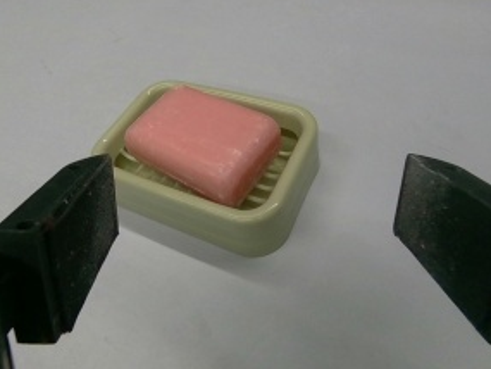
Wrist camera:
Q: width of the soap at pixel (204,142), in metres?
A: It's about 0.053 m across.
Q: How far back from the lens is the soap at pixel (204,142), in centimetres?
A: I'd estimate 19.5 cm.
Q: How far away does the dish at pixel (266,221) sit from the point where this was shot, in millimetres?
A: Close to 178 mm.
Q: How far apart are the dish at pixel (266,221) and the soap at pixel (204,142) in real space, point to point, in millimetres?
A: Estimated: 52 mm.
